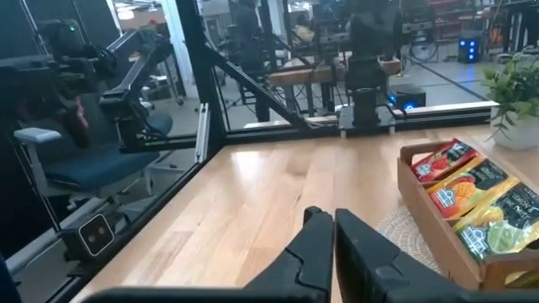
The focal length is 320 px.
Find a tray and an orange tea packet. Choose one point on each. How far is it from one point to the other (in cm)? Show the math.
Tray: pixel (476, 276), depth: about 23.5 cm
Orange tea packet: pixel (456, 193), depth: about 33.0 cm
Difference in the image plane: about 6.5 cm
Depth difference = 33.0 - 23.5 = 9.5 cm
Distance = sqrt(difference in the image plane^2 + depth difference^2) = sqrt(6.5^2 + 9.5^2) = 11.5 cm
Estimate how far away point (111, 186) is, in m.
1.901
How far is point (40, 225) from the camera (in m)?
2.199
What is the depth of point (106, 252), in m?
0.417
